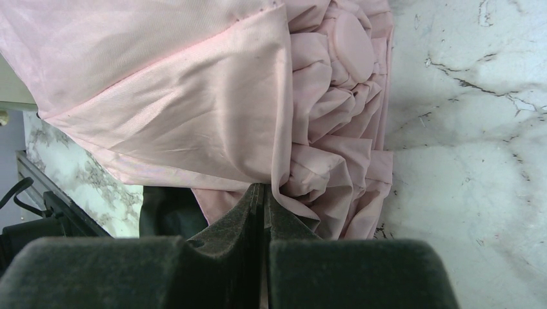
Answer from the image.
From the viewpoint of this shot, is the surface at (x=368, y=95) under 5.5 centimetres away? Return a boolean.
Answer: false
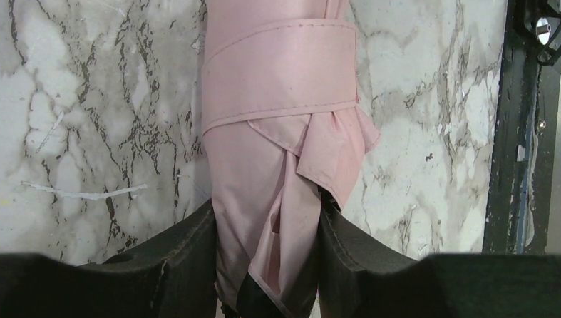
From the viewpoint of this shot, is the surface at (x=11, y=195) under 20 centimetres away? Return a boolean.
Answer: true
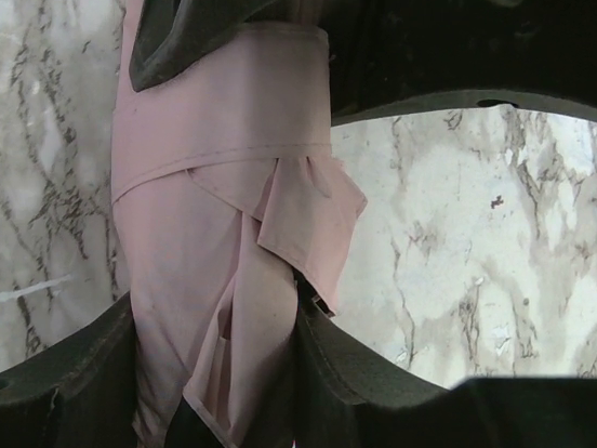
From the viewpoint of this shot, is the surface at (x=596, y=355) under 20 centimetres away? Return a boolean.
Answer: false
